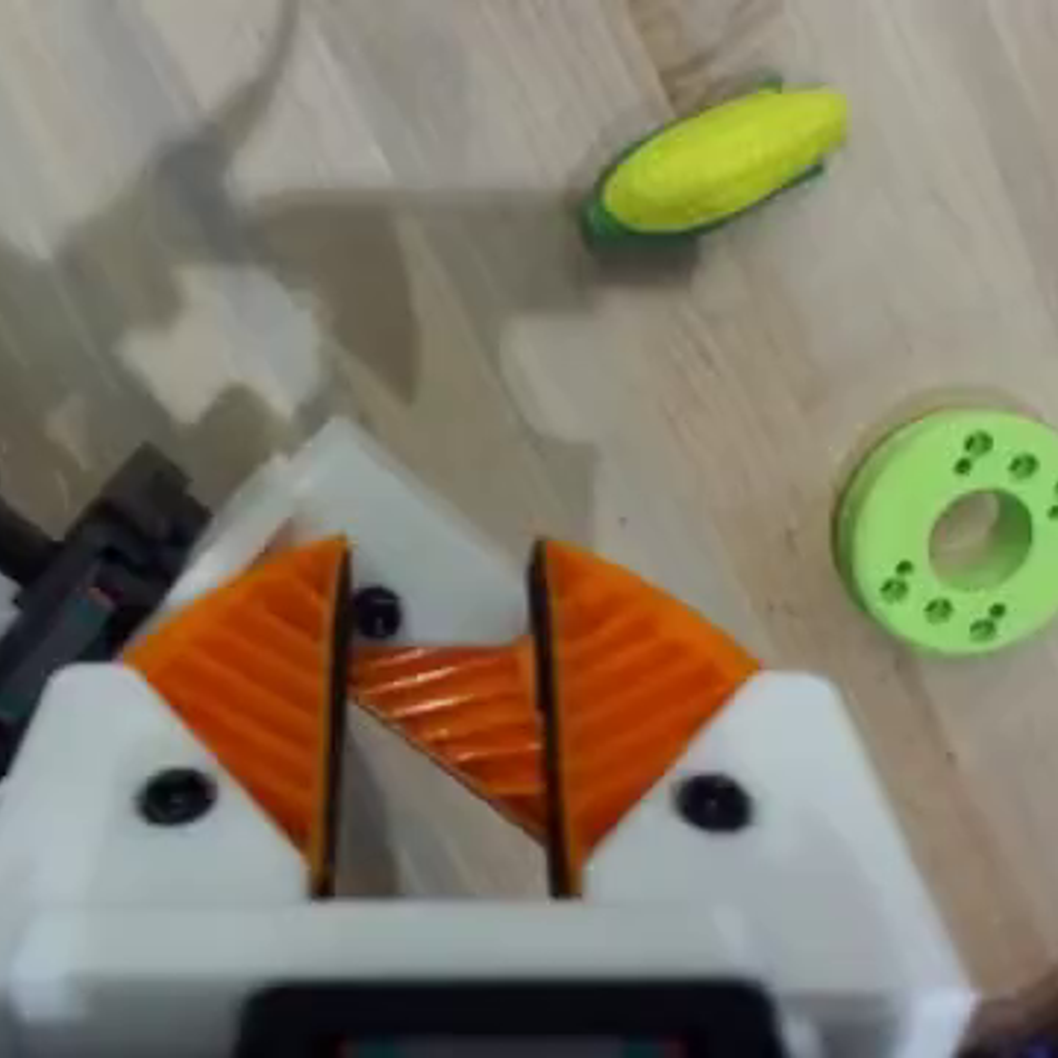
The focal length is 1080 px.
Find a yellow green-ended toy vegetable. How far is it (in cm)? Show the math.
Position in the image: (718, 160)
Endpoints: (585, 232), (845, 95)
Size in pixels = √((845 - 585)² + (232 - 95)²) = 294 px
True size ≈ 9.1 cm
Depth = focal length × true size / size in pixels = 1080 × 9.1 / 294 = 33.4 cm
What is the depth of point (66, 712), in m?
0.14
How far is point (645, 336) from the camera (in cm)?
37.3
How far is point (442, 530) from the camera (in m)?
0.20
